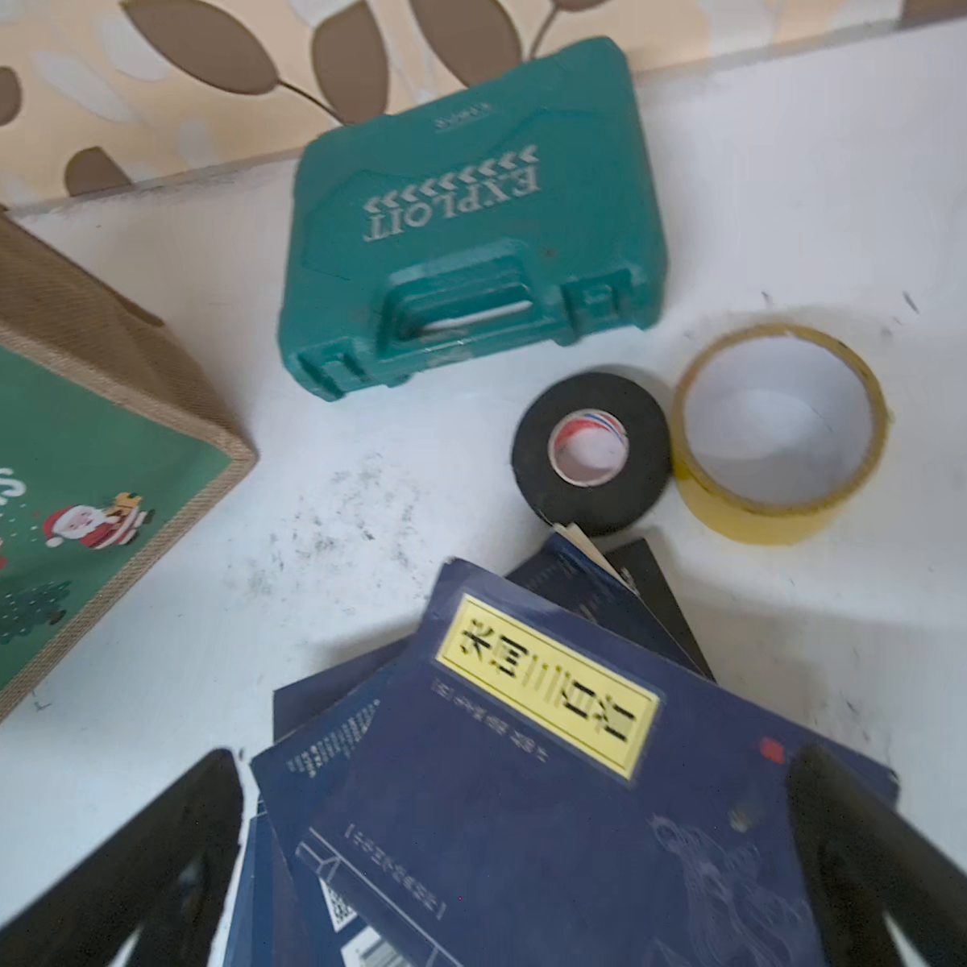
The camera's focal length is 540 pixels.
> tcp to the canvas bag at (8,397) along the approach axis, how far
195 millimeters
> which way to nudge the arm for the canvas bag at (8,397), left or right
left
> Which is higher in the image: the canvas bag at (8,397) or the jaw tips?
the canvas bag at (8,397)
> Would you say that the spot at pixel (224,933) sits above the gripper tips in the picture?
no
